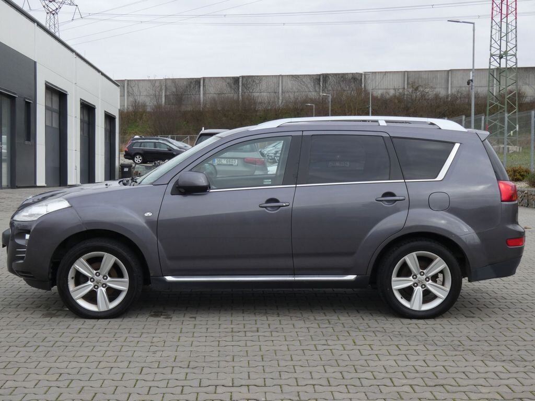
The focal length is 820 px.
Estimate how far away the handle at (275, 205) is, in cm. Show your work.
Opposite edges: (259, 206), (289, 204)
Real size ~ 25.1 cm
Apparent size = sqrt((289 - 259)**2 + (206 - 204)**2) = 30 px
Distance from the camera = focal length * real size / apparent size = 820 * 25.1 / 30 = 686.1 cm
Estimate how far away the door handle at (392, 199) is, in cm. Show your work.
Opposite edges: (375, 200), (405, 198)
Real size ~ 24.6 cm
Apparent size = sqrt((405 - 375)**2 + (200 - 198)**2) = 30 px
Distance from the camera = focal length * real size / apparent size = 820 * 24.6 / 30 = 672.4 cm
